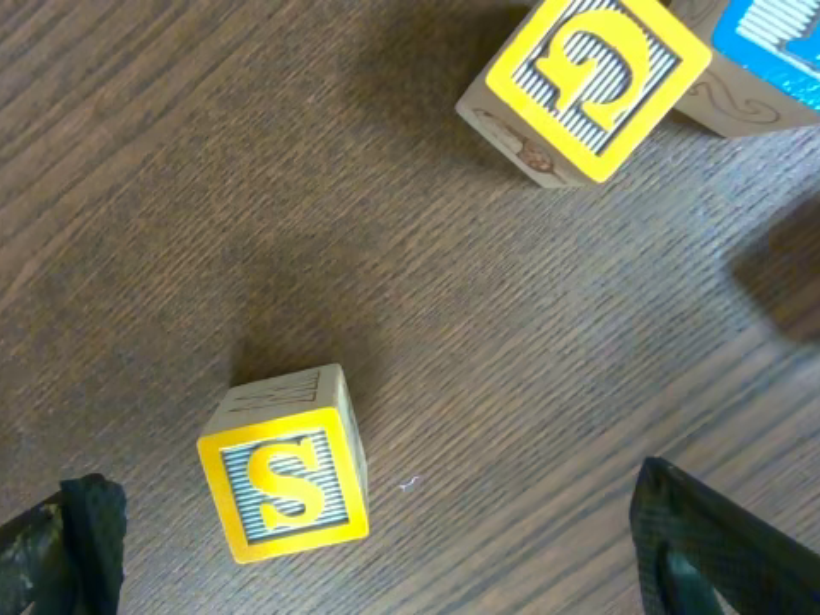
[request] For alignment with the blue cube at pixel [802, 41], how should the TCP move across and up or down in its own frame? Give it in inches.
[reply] You'd move 3.1 inches right and 2.8 inches up.
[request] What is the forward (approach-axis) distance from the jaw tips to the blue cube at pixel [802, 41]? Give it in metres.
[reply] Looks like 0.038 metres.
